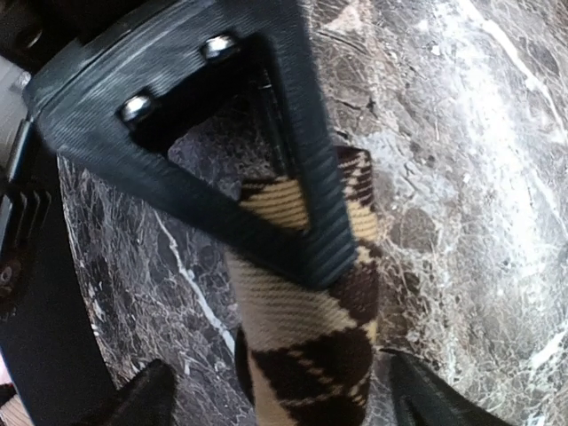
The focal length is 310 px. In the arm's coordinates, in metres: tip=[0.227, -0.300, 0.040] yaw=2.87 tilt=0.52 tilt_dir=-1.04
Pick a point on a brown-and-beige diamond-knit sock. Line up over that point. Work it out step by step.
Brown-and-beige diamond-knit sock: at (306, 341)
Where the gripper would land: (284, 375)
Error right in the picture ≈ 0.012 m
Error up in the picture ≈ 0.021 m
Picture right, in the arm's axes = (cos(yaw), sin(yaw)) = (cos(2.87), sin(2.87)) = (-0.963, 0.268)
Picture up, in the arm's axes = (-sin(yaw), cos(yaw)) = (-0.268, -0.963)
Move = error right × picture right + error up × picture up = 0.012 × (-0.963, 0.268) + 0.021 × (-0.268, -0.963) = (-0.017, -0.017) m
Target = tip + move = (0.227, -0.300) + (-0.017, -0.017) = (0.210, -0.317) m
Distance to move = √((-0.017)² + (-0.017)²) = 0.024 m
Lined up before the move (within 0.02 m)? 0.024 ≥ 0.02, so no
